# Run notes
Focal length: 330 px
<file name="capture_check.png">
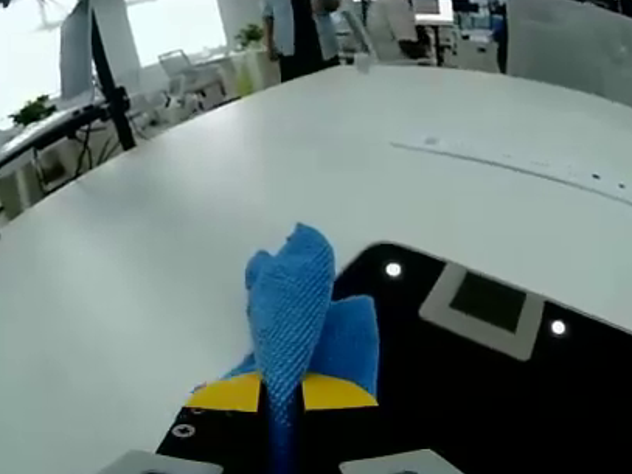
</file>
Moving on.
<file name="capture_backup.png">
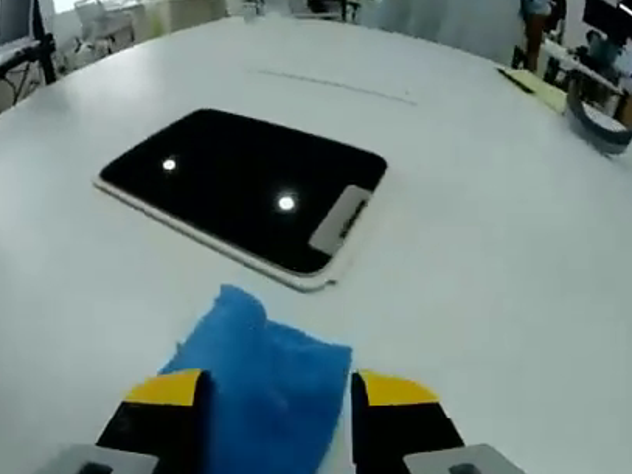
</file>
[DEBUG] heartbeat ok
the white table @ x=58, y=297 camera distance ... 16.5 cm.
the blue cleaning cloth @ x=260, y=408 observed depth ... 12.4 cm.
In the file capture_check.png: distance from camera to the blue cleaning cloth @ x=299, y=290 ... 11.9 cm.
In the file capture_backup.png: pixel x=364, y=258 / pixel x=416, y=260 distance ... 3.8 cm.
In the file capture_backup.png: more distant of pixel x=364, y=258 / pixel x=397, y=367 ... Pixel x=364, y=258.
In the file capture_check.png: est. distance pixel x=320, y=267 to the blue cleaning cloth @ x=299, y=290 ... 1.4 cm.
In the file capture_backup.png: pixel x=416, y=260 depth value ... 21.8 cm.
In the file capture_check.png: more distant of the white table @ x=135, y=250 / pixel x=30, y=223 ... Pixel x=30, y=223.
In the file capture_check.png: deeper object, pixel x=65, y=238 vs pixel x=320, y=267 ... Pixel x=65, y=238.
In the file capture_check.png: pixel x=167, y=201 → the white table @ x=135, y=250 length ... 8.6 cm.
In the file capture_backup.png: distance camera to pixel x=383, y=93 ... 43.2 cm.
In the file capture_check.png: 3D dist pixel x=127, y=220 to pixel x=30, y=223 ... 22.0 cm.
